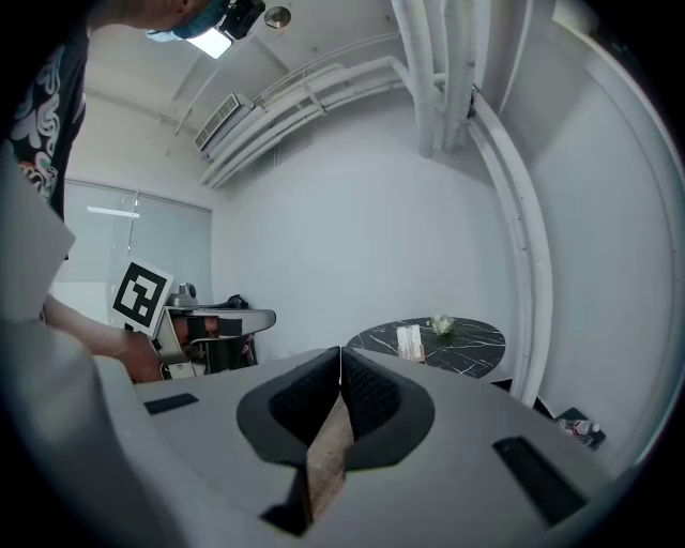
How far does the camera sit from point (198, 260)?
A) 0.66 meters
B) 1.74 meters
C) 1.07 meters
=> B
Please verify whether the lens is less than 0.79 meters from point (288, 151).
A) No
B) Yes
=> A
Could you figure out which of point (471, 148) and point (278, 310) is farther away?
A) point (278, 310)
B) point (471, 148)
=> A
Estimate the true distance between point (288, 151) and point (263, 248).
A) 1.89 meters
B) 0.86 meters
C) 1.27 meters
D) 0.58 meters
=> C
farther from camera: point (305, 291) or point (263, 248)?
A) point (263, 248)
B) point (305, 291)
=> A
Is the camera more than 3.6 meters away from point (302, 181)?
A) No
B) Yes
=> A
